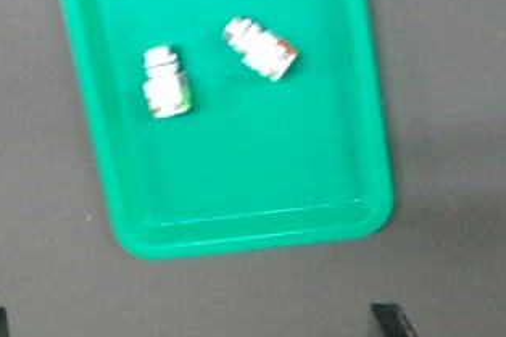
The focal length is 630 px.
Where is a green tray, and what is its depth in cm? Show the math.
Position in the image: (269, 165)
Endpoints: (80, 83), (371, 41)
Size in the image = sqrt((371 - 80)^2 + (83 - 41)^2) = 294 px
Real size ≈ 26.5 cm
Depth = focal length * real size / size in the image = 630 * 26.5 / 294 = 56.8 cm
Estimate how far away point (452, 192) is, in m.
0.572
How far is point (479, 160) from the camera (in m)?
0.562
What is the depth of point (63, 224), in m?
0.642
